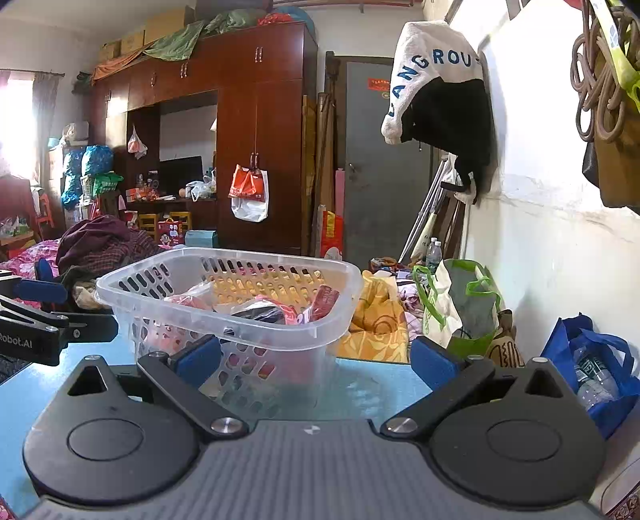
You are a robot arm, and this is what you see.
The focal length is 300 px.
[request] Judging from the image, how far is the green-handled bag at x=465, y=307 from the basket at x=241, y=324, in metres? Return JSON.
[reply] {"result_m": 0.613}
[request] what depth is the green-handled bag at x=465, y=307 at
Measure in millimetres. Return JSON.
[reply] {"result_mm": 659}
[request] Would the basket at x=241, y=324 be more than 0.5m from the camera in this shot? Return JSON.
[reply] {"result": false}
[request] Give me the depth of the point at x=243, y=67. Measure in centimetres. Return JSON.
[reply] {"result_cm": 209.8}
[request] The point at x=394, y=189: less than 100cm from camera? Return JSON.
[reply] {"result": false}
